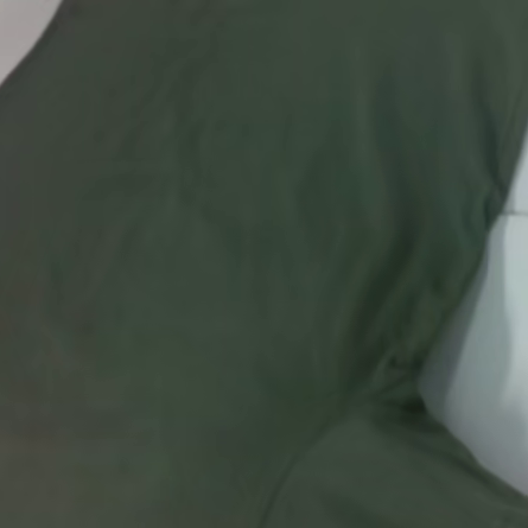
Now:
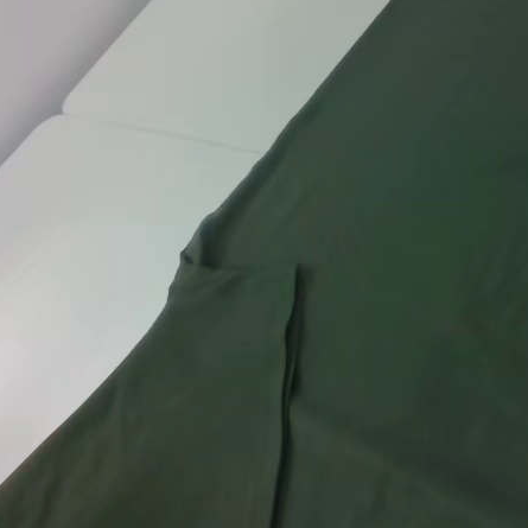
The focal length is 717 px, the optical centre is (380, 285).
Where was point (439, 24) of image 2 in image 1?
[47, 88]
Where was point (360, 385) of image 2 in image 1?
out of view
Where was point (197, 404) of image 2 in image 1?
out of view
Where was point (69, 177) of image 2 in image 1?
out of view
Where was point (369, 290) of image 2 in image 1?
out of view
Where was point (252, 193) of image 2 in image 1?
out of view
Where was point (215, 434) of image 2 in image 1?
out of view
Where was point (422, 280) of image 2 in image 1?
[15, 290]
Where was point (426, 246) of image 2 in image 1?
[20, 262]
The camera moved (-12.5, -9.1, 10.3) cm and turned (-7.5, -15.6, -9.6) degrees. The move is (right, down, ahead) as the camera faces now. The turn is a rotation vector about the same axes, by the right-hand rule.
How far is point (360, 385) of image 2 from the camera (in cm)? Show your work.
Same point in image 1: out of view, so can't triangulate
Depth ≈ 40.8 cm
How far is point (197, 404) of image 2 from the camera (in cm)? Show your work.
Same point in image 1: out of view, so can't triangulate
Depth ≈ 44.6 cm
